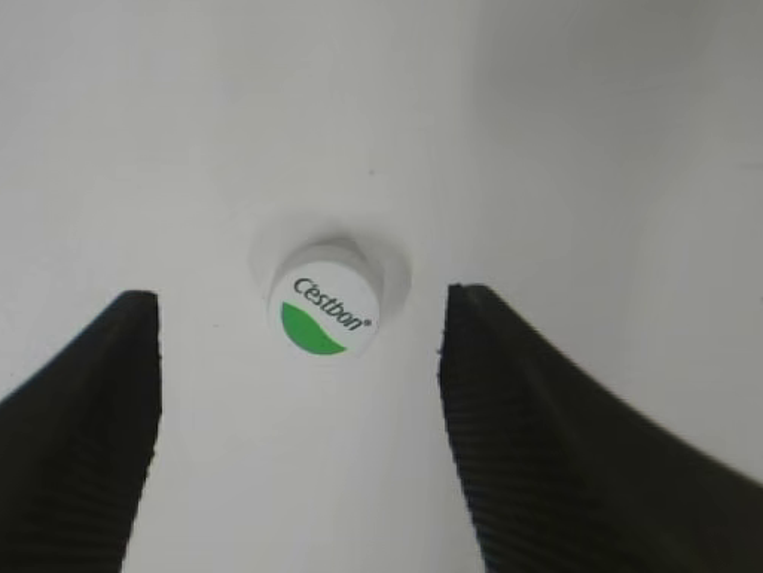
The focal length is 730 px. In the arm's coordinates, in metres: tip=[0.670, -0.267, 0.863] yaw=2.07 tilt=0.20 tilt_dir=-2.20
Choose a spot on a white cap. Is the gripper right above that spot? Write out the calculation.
White cap: at (326, 290)
Where the gripper would land: (325, 201)
Error right in the image: about 0.002 m
Error up in the image: about -0.022 m
Image right, in the arm's axes = (cos(yaw), sin(yaw)) = (cos(2.07), sin(2.07)) = (-0.479, 0.878)
Image up, in the arm's axes = (-sin(yaw), cos(yaw)) = (-0.878, -0.479)
Move = error right * image right + error up * image up = 0.002 * (-0.479, 0.878) + (-0.022) * (-0.878, -0.479) = (0.018, 0.012) m
Goal = tip + move = (0.670, -0.267) + (0.018, 0.012) = (0.688, -0.255) m
Length of the move = sqrt(0.018^2 + 0.012^2) = 0.022 m
Lined up (within 0.02 m)? 0.022 >= 0.02, so no
